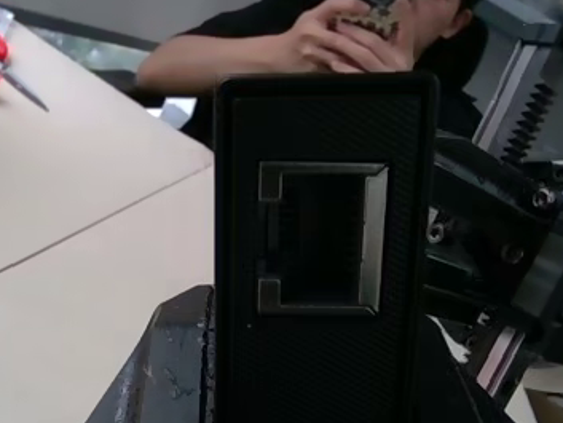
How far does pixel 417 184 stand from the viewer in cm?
6.6

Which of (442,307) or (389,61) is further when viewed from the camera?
(389,61)

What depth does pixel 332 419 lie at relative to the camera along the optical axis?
0.065m

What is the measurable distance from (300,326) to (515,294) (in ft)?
0.357

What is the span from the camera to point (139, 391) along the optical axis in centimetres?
6.8

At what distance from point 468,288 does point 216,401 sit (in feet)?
0.352

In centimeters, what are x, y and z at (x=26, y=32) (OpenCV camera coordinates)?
(-28.9, -20.3, 69.9)

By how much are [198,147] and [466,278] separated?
0.591m

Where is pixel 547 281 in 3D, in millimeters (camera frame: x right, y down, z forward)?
(62, 17, 154)

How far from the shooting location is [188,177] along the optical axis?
0.608m

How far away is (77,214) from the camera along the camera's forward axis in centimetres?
42.0

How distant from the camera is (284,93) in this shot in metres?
0.065

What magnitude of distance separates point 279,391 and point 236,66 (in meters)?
0.876

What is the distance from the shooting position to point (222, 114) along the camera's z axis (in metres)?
0.065

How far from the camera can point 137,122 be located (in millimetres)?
670

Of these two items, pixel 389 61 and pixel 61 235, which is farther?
pixel 389 61

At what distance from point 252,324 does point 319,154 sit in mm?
19

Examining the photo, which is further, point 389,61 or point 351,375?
point 389,61

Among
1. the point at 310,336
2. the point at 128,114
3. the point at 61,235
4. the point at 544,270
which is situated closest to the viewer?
the point at 310,336

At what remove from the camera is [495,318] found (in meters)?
0.159

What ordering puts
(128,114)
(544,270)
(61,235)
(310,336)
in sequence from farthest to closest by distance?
1. (128,114)
2. (61,235)
3. (544,270)
4. (310,336)

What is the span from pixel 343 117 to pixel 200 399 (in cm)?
3.3

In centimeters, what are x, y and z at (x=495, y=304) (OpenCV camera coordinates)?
(5.2, 2.3, 15.9)
